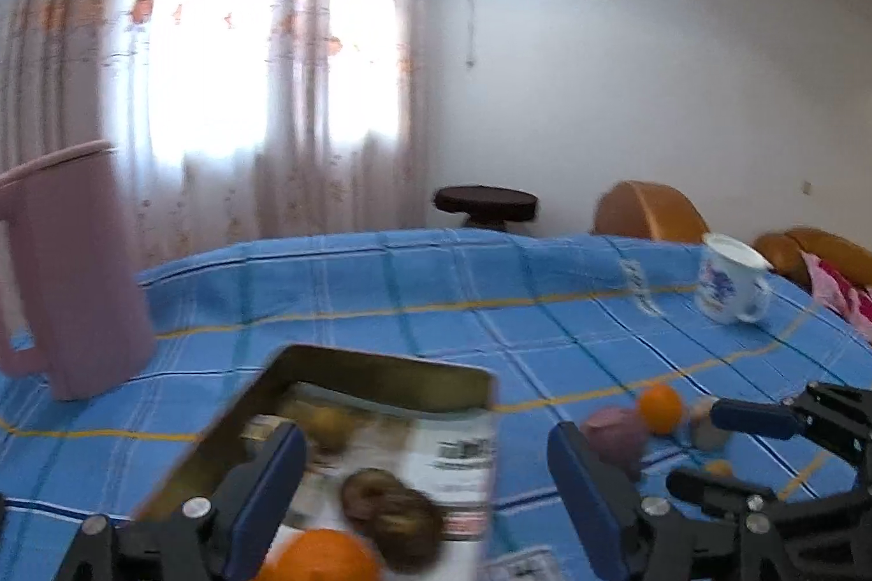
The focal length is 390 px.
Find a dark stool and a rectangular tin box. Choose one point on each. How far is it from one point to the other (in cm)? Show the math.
Dark stool: pixel (486, 204), depth ≈ 200.1 cm
Rectangular tin box: pixel (468, 375), depth ≈ 24.0 cm
Difference across the image ≈ 74.4 cm
Depth difference = 200.1 - 24.0 = 176.1 cm
Straight-line distance = sqrt(difference across the image^2 + depth difference^2) = sqrt(74.4^2 + 176.1^2) = 191.2 cm
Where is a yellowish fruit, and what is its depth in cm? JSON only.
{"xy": [328, 423], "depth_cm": 22.8}
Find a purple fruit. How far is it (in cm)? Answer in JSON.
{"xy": [615, 439], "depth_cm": 18.6}
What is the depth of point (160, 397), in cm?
26.0
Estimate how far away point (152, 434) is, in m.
0.222
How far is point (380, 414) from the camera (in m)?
0.263
